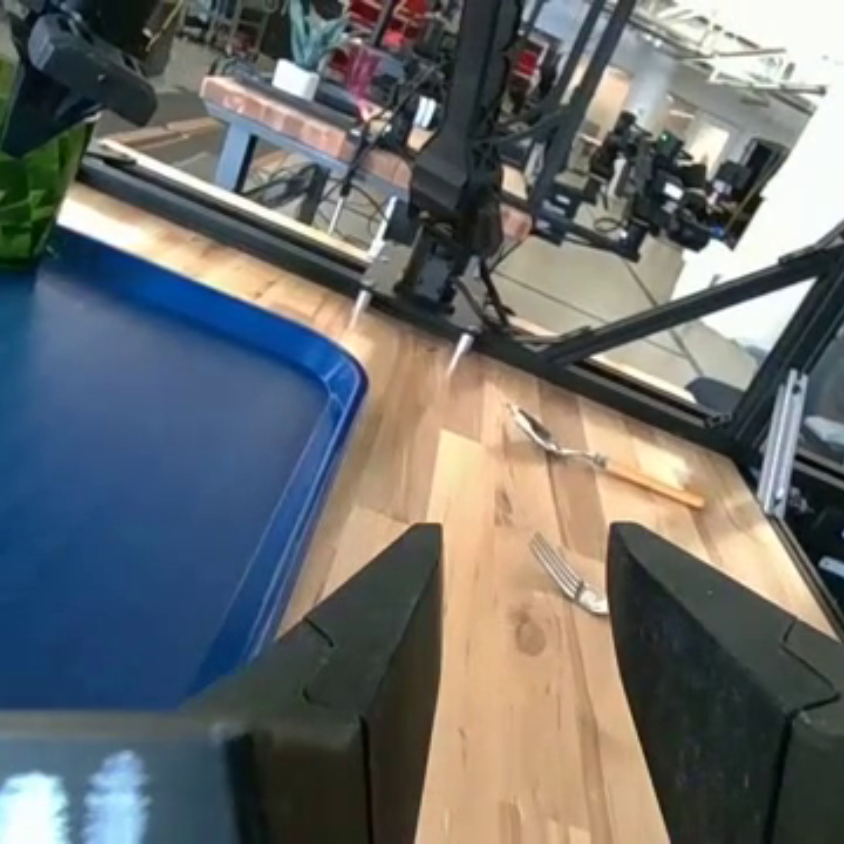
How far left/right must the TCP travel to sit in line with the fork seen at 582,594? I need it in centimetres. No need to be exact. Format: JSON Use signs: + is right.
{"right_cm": 6}
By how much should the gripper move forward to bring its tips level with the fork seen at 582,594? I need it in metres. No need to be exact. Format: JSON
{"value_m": 0.30}
